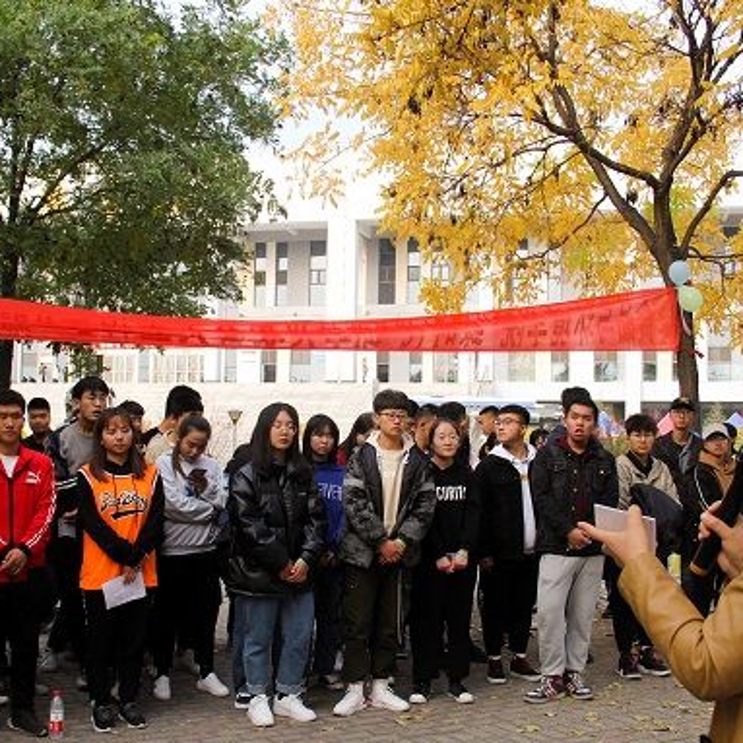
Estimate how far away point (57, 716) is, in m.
5.92
